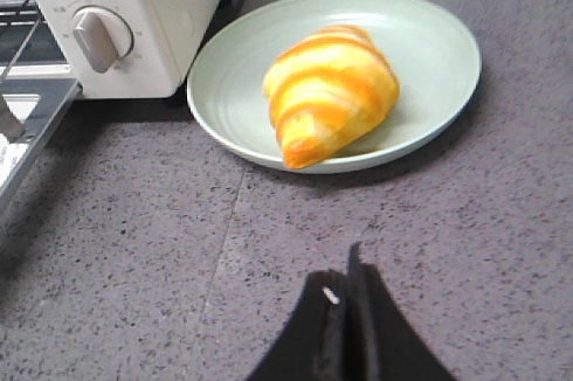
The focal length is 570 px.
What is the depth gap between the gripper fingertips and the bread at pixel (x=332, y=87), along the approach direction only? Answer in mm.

214 millimeters

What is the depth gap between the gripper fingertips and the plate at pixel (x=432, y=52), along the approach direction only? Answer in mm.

313 millimeters

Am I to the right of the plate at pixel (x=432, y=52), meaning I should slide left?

No

